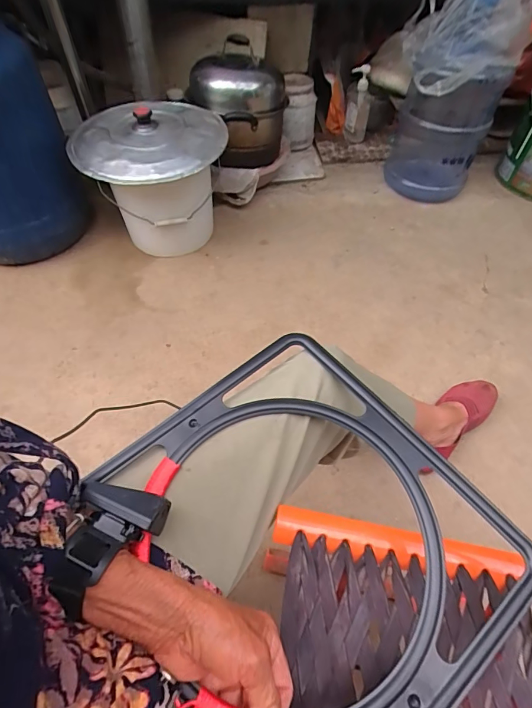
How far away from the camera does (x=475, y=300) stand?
3.229 ft

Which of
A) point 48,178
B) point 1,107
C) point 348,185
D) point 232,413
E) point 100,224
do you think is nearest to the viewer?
point 232,413

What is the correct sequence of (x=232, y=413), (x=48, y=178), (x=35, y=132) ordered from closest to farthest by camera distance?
(x=232, y=413)
(x=35, y=132)
(x=48, y=178)

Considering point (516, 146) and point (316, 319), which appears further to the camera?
point (516, 146)

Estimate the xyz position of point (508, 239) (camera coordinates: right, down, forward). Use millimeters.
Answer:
(694, -328, 1149)

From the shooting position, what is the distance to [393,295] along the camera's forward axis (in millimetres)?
1002

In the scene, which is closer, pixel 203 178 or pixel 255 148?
pixel 203 178

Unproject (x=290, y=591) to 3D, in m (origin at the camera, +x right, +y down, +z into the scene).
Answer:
(0.023, 0.222, 0.374)

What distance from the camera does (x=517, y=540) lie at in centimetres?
34.3

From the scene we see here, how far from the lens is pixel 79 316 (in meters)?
0.959

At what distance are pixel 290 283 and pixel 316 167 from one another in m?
0.534

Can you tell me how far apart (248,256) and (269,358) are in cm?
67.1

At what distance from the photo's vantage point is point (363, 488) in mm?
747

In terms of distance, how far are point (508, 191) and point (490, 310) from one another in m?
0.527

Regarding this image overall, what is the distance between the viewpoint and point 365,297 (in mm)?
995

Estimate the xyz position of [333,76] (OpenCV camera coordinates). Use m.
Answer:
(0.216, -0.890, 1.288)

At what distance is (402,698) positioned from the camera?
0.972 feet

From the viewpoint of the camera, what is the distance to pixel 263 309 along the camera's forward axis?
3.110ft

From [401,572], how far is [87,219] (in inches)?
42.63

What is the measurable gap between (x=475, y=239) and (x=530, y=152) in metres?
0.304

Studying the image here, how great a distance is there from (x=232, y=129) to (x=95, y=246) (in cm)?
48.3

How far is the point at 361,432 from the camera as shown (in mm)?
401

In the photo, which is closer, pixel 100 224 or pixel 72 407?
pixel 72 407
